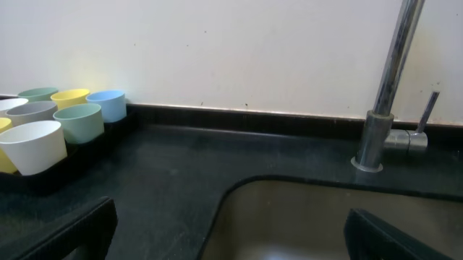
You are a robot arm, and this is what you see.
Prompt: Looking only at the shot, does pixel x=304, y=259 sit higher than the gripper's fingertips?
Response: No.

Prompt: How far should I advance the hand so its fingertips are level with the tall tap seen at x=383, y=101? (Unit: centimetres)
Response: Approx. 26.4 centimeters.

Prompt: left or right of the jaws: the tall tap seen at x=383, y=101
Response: My answer: right.

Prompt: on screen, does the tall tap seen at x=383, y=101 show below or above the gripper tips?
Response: The tall tap seen at x=383, y=101 appears above the gripper tips in the camera image.

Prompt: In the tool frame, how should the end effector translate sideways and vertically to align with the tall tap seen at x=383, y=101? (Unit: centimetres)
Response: Move the gripper 22.4 centimeters right and 5.3 centimeters down.

